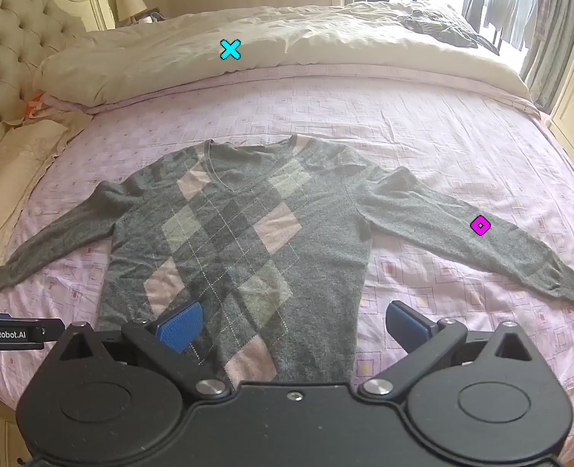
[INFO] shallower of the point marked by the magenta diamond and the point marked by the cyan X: the point marked by the magenta diamond
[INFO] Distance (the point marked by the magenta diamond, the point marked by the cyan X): 28.0 inches
